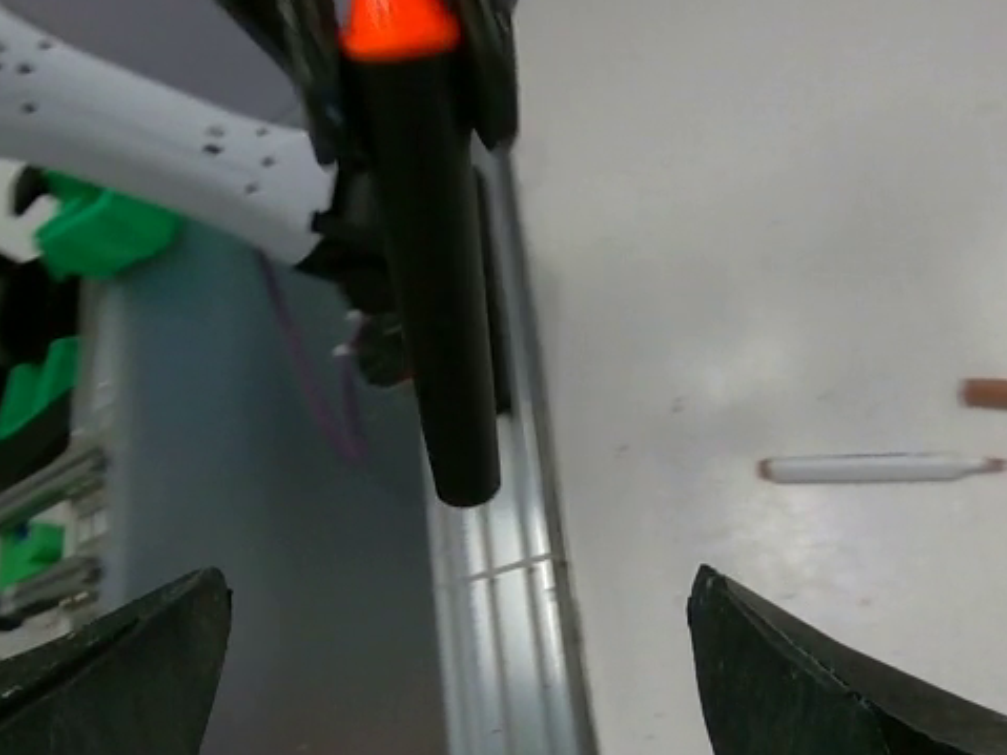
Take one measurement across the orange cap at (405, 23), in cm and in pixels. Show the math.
True size ≈ 1.4 cm
Edge pixels: (347, 23), (457, 23)
Size in the image = 457 - 347 = 110 px
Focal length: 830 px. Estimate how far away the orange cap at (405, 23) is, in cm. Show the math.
Distance from the camera = focal length * true size / size in the image = 830 * 1.4 / 110 = 10.6 cm
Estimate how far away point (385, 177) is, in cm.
11.6
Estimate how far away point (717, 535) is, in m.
0.452
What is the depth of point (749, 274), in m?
0.476
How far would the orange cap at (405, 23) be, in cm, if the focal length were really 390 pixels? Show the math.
Distance from the camera = focal length * true size / size in the image = 390 * 1.4 / 110 = 5.0 cm
